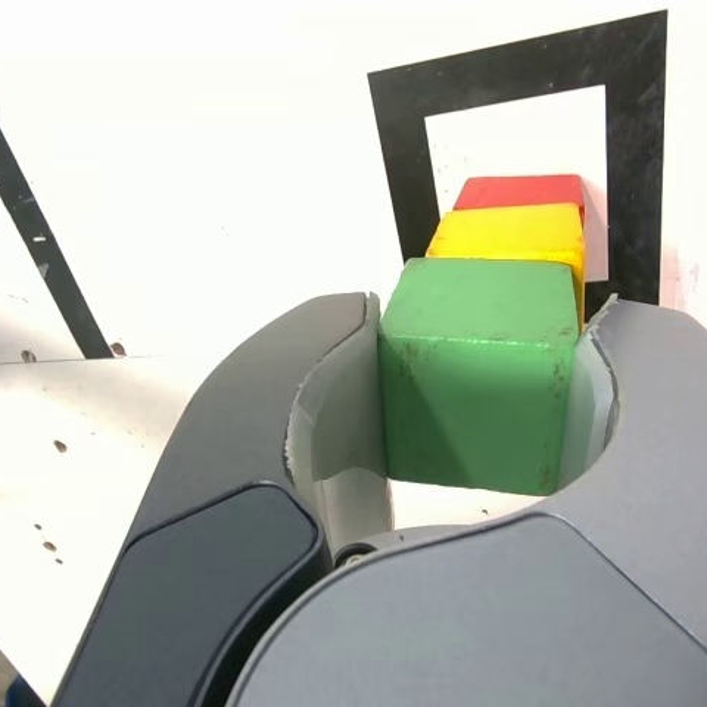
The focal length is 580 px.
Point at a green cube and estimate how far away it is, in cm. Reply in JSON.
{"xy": [477, 335], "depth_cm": 11.1}
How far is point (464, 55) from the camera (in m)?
0.193
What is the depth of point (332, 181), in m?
0.228
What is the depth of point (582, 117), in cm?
19.3
